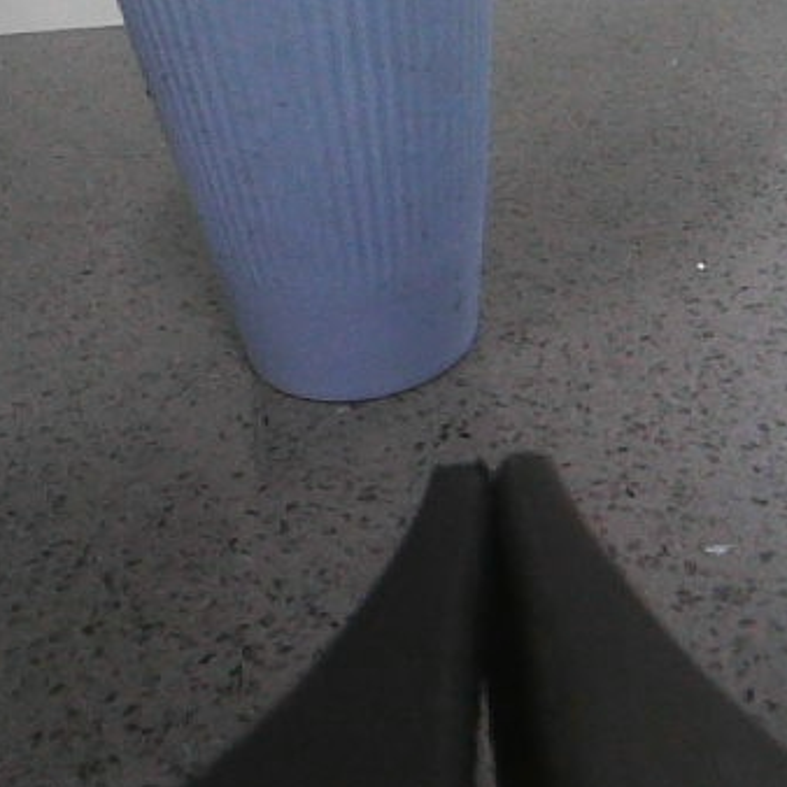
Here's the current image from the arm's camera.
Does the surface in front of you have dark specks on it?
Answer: Yes, the surface is covered in dark specks.
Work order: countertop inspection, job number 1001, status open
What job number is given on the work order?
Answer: The job number is 1001.
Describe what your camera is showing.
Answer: A blue ribbed cup stands on a grey speckled surface, with the dark tips of a gripper close together in front of it.
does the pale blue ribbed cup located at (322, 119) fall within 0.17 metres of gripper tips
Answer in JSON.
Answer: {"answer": true}
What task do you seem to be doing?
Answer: Reaching for a cup
